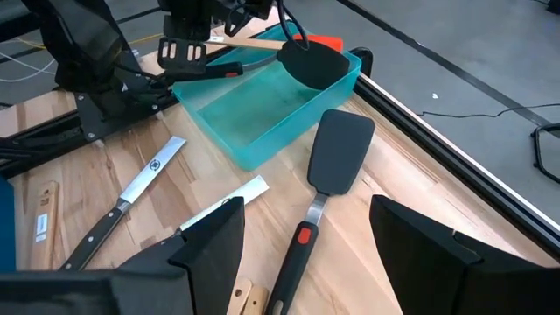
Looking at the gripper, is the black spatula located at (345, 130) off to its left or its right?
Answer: Right
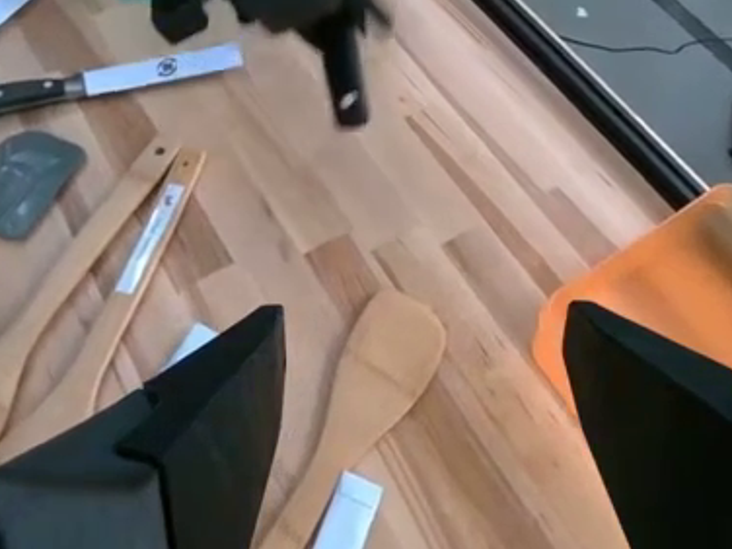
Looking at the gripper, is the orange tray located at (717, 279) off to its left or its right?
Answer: Right
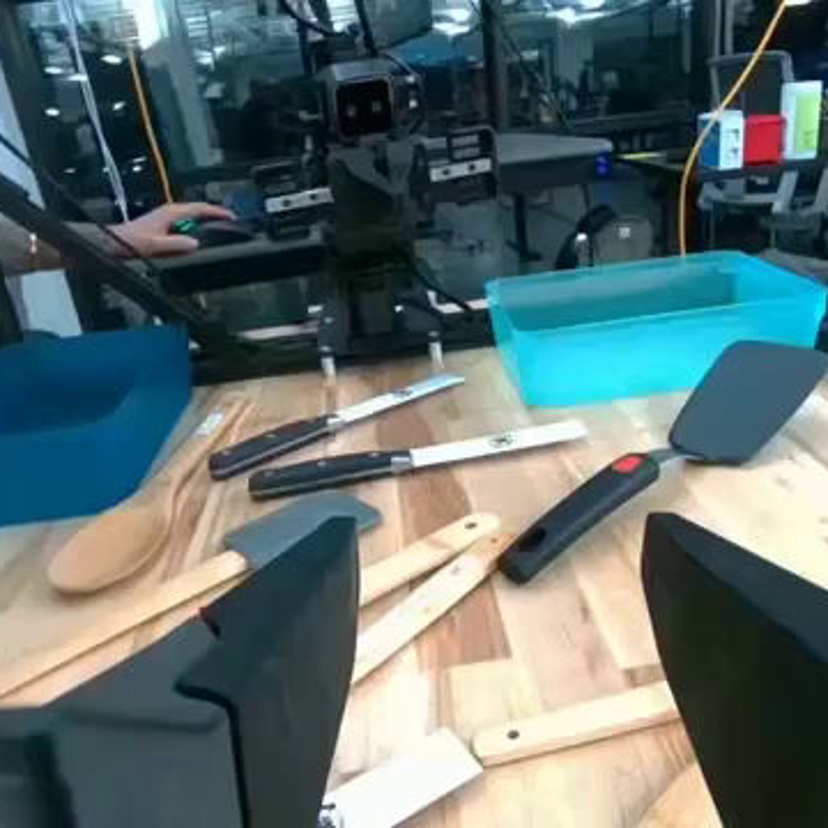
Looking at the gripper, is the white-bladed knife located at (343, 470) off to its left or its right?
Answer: Left
